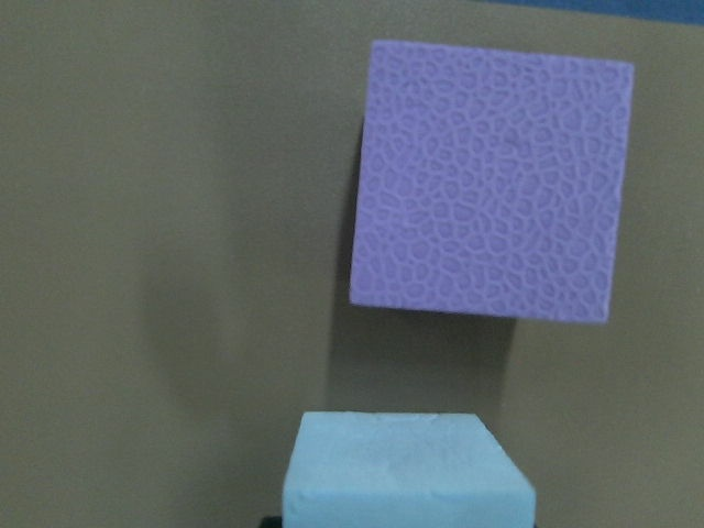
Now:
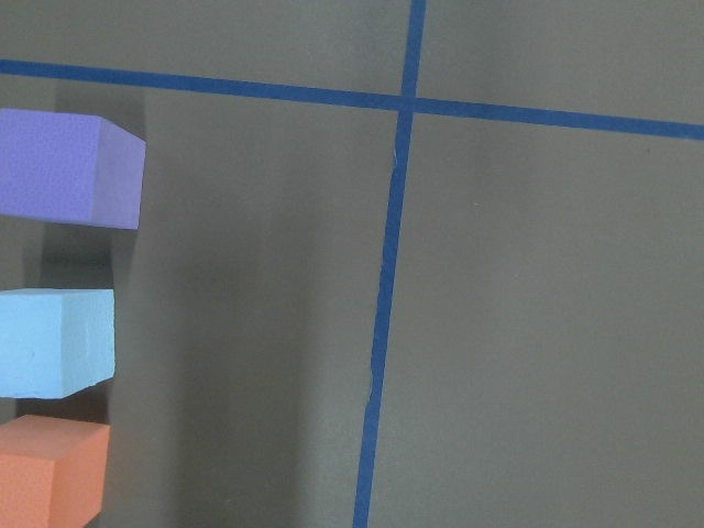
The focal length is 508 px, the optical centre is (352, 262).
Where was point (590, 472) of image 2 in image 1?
out of view
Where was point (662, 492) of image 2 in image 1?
out of view
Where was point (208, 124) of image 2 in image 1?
[664, 87]
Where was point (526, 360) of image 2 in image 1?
out of view
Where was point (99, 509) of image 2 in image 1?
out of view
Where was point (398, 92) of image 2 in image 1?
out of view
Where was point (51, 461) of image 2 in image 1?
out of view
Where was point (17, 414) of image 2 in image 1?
out of view
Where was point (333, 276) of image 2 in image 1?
out of view
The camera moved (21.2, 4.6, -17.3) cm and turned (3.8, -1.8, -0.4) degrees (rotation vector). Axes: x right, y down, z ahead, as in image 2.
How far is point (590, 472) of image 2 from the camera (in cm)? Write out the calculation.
In image 1: out of view, so can't triangulate
Depth by eye ≈ 34.3 cm
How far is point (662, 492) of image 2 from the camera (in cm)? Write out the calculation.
In image 1: out of view, so can't triangulate
Depth by eye ≈ 34.2 cm
